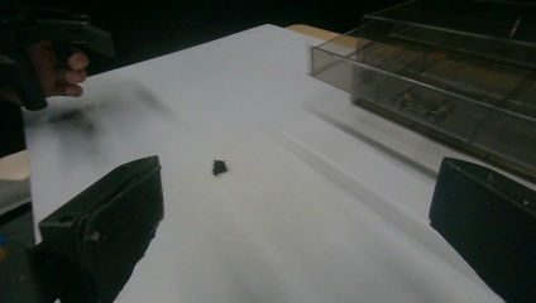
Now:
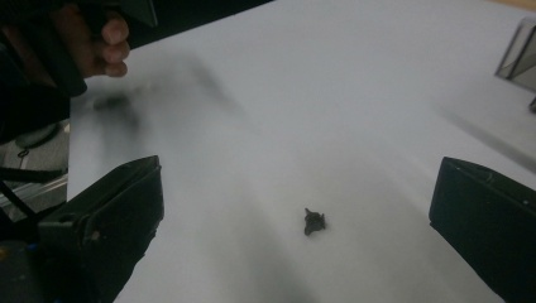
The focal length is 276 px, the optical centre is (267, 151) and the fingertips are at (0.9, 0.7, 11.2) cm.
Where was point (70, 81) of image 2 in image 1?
[34, 98]
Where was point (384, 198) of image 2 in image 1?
[265, 152]
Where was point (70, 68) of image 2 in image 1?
[37, 88]
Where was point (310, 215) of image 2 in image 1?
[216, 162]
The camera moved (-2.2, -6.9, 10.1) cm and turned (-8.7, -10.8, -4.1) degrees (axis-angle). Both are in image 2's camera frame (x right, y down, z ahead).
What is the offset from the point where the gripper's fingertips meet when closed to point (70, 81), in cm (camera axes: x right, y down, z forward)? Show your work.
In image 1: (34, 98)
Lens distortion: small
With the camera's turn undone = (34, 98) rotated by (8.7, 10.8, 4.1) degrees = (109, 49)
Shift in x = 109 − 70 = 39 px
Pixels from centre = 109 − 267 = -158 px
Depth = (focal length × move right − pixels from centre × move ahead) ÷ shift = (276 × (-2.2) − (-158) × 10.1) ÷ 39 = (-607.2 − (-1595.8)) ÷ 39 = 988.6 ÷ 39 = 25.3 cm
Right of the camera ≈ -18.4 cm
Down from the camera ≈ -6.4 cm
Offset = (right, down, depth) − fingertips = (-18.4, -6.4, 25.3) − (0.9, 0.7, 11.2) = (-19.3, -7.1, 14.1) cm
If I closed now, would that point be between the fingertips? no
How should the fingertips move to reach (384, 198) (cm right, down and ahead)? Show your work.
In image 1: (265, 152)
Lens distortion: small
With the camera's turn undone = (265, 152) rotated by (8.7, 10.8, 4.1) degrees = (319, 111)
Shift in y = 111 − 198 = -87 px
Pixels from centre = 111 − 151 = -40 px
Depth = (focal length × move down − pixels from centre × move ahead) ÷ shift = (276 × (-6.9) − (-40) × 10.1) ÷ (-87) = (-1904.4 − (-404)) ÷ (-87) = -1500.4 ÷ (-87) = 17.2 cm
Right of the camera = (x − centre x) × depth ÷ focal length = (384 − 267) × 17.2 ÷ 276 = 7.3 cm
Down from the camera = (y − centre y) × depth ÷ focal length = (198 − 151) × 17.2 ÷ 276 = 2.9 cm
Offset = (right, down, depth) − fingertips = (7.3, 2.9, 17.2) − (0.9, 0.7, 11.2) = (6.4, 2.2, 6.0) cm
If I closed now, would that point be between the fingertips? no
